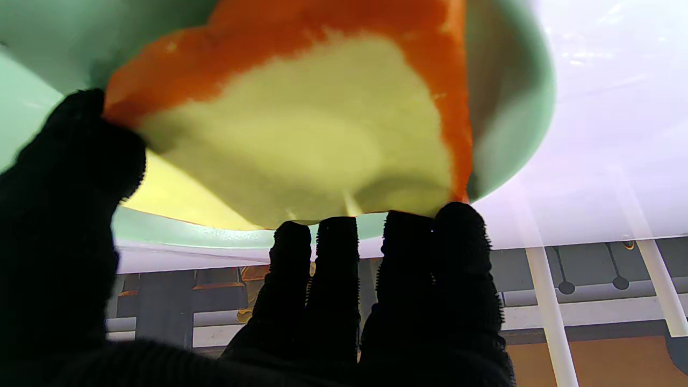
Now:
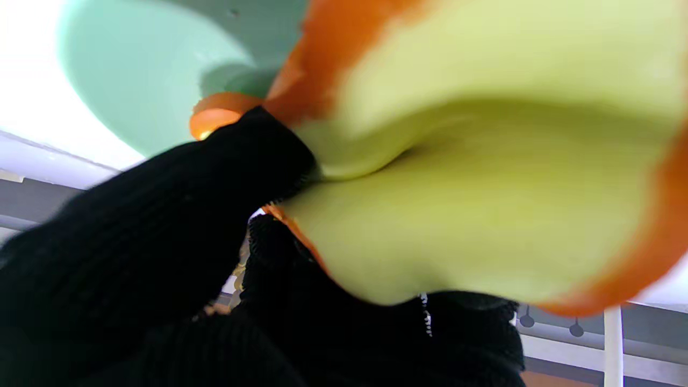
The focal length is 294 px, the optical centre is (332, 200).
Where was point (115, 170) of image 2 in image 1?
hidden
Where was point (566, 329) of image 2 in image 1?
[610, 284]
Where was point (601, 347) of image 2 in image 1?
[649, 294]
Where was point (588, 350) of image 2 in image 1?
[641, 300]
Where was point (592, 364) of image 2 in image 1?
[648, 314]
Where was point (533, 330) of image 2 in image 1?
[574, 296]
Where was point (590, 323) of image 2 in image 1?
[630, 272]
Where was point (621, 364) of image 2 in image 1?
[677, 306]
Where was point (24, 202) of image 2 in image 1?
hidden
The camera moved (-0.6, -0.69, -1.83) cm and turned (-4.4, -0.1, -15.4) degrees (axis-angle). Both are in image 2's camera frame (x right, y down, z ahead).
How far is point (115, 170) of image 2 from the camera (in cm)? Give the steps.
Same point in image 1: hidden, so can't triangulate
Depth by eye ~ 28.1 cm
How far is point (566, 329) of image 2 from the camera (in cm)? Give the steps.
Same point in image 1: (610, 284)
Lens distortion: small
Corrected for the turn = (610, 284) rotated by (4.4, 0.1, 15.4) degrees = (575, 329)
Disparity in x = 575 - 566 = 9 px, too small to triangulate
Depth by eye ~ 37.8 cm
